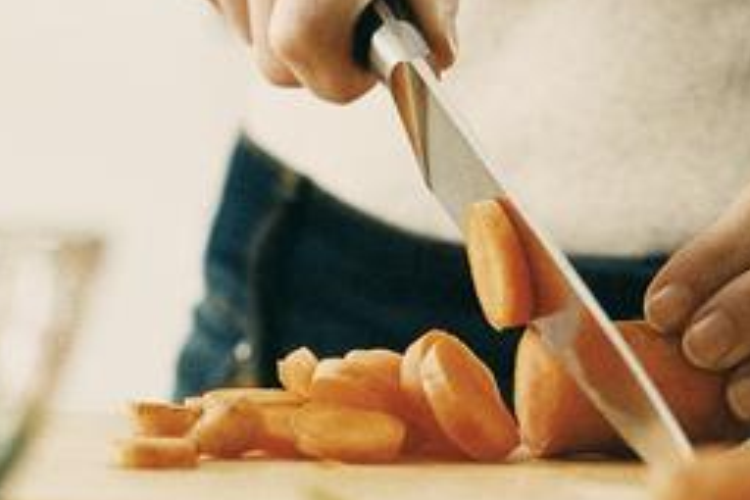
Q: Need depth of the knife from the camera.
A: Maybe 1.14 meters.
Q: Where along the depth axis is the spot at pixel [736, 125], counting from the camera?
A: That's 1.48 meters.
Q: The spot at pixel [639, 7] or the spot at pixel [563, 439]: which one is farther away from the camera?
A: The spot at pixel [639, 7], it's more distant.
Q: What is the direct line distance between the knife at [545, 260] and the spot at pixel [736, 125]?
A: Straight line: 0.36 meters.
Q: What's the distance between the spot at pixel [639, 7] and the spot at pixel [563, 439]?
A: It comes to 0.31 meters.
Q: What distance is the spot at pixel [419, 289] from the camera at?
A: I'd say 1.50 meters.
